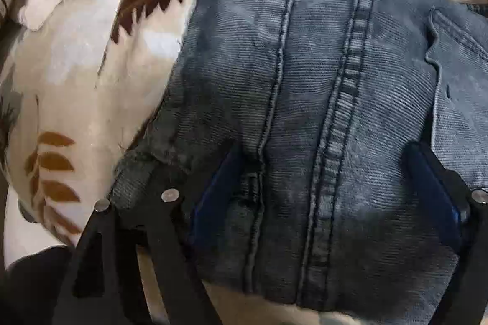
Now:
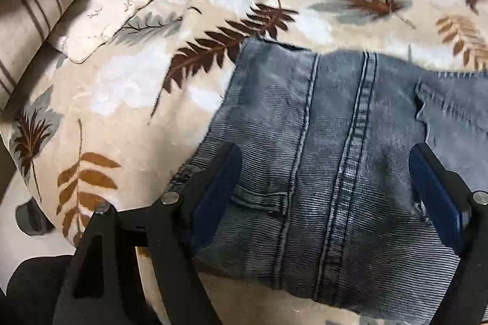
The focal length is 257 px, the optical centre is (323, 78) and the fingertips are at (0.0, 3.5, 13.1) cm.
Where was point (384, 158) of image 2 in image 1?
[381, 124]
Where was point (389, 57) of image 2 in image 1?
out of view
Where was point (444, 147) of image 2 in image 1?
[459, 96]
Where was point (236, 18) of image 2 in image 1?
out of view
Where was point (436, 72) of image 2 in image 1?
out of view
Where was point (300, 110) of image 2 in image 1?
[270, 54]
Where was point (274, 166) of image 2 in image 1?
[239, 138]
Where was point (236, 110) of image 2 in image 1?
[192, 61]
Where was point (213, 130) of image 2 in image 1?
[171, 90]
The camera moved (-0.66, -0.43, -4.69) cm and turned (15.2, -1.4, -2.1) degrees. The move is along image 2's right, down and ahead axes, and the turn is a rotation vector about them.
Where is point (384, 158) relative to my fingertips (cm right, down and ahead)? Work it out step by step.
Match in image 1: (381, 124)
Lens distortion: too large to triangulate
Estimated depth ≈ 14.3 cm
Right of the camera ≈ 3.6 cm
Down from the camera ≈ 4.7 cm
From the fingertips = (right, down, depth) − fingertips = (3.6, 4.7, 14.3) − (0.0, 3.5, 13.1) = (3.6, 1.2, 1.2) cm
Between the fingers? maybe
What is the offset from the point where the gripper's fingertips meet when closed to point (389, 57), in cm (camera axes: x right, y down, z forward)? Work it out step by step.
Match in image 1: out of view, so can't triangulate
Estimated depth ≈ 21.4 cm
Right of the camera ≈ 5.7 cm
Down from the camera ≈ -1.7 cm
From the fingertips = (right, down, depth) − fingertips = (5.7, -1.7, 21.4) − (0.0, 3.5, 13.1) = (5.7, -5.2, 8.3) cm
Between the fingers? no
